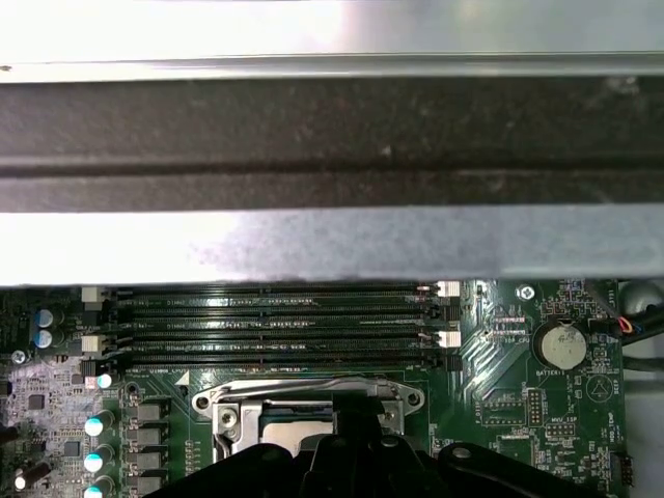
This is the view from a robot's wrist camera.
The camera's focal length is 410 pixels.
The distance from the camera to the point at [189, 308] exceeds that to the point at [400, 448] by 7.6 centimetres.
From the lens, the point at [21, 320] is about 18.4 centimetres away.
The camera sees the point at [436, 85] at a depth of 3.7 centimetres.
The point at [636, 369] appears at a camera distance of 20.0 centimetres.
The z-distance from the camera to the point at [339, 349] is 18.2 centimetres.
The depth of the point at [427, 335] is 17.9 centimetres.
